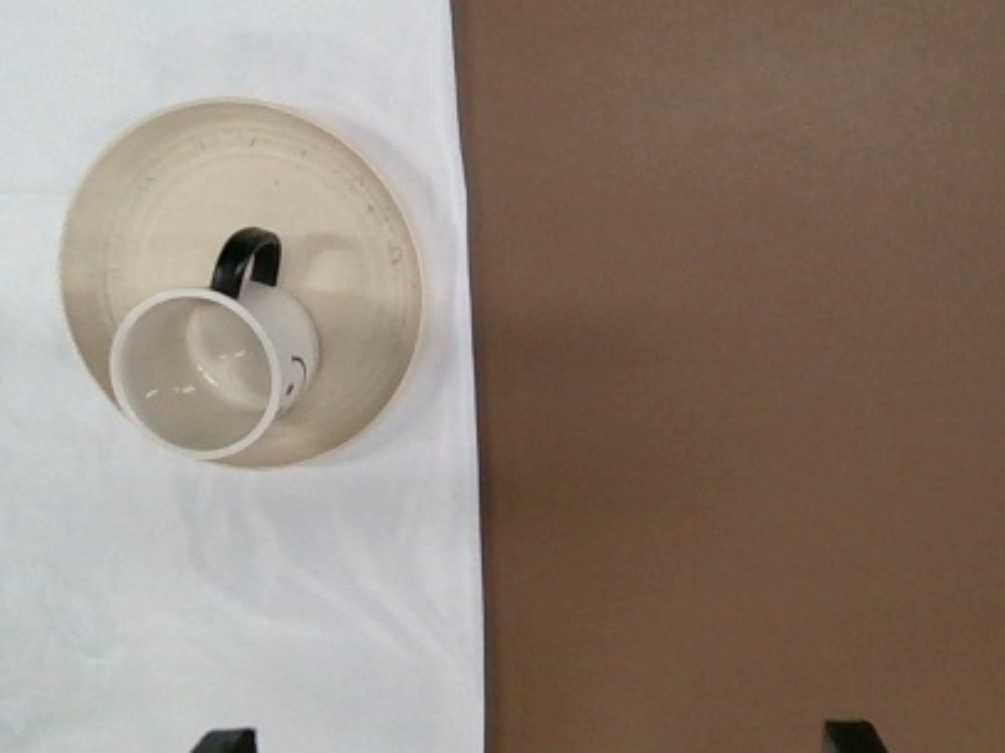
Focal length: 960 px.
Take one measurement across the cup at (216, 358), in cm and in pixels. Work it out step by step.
Physical size: about 11.3 cm
Edge pixels: (134, 419), (296, 300)
Size in pixels = sqrt((296 - 134)^2 + (419 - 300)^2) = 201 px
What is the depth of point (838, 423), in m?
0.615
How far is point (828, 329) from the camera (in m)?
0.603
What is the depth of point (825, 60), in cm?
57.1
